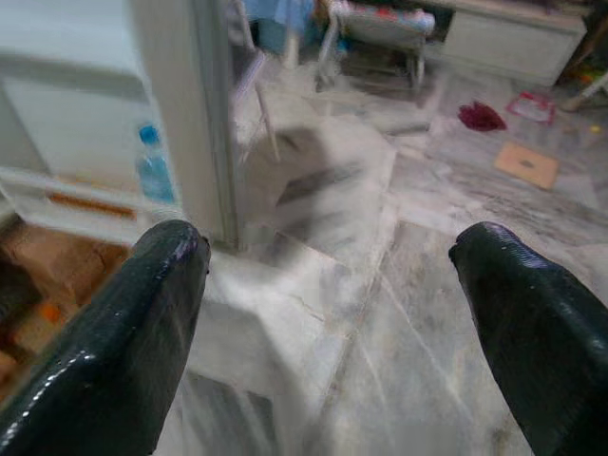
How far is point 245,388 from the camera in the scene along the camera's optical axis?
849 mm

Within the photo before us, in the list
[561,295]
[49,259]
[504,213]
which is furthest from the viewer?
[504,213]

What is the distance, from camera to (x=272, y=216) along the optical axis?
118.2 centimetres

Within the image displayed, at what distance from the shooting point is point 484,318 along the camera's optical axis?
8.7 cm

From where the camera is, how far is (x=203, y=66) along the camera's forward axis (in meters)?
0.539

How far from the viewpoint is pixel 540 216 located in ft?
4.222

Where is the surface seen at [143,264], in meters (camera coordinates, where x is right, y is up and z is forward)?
(-0.031, -0.007, 0.073)

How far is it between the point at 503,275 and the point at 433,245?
3.733ft

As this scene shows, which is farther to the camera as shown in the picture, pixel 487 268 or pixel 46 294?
pixel 46 294

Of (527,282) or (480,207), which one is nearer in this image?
(527,282)

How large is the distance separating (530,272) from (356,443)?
33.81 inches

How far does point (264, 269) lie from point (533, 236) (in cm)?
86.4

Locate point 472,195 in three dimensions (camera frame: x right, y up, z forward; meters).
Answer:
(0.579, 0.105, 1.324)

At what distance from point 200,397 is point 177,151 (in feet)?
1.818

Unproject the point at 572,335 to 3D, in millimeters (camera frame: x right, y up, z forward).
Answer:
(43, -18, 61)

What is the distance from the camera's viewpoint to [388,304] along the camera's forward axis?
1016 mm

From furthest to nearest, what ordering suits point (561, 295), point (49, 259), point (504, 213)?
point (504, 213), point (49, 259), point (561, 295)

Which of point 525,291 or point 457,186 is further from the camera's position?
point 457,186

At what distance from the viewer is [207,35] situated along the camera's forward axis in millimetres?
513

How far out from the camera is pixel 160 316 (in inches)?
2.67

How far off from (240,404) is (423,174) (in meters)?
0.971

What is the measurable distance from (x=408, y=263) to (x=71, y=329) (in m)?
1.103

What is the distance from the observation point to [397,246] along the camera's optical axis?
3.761 feet
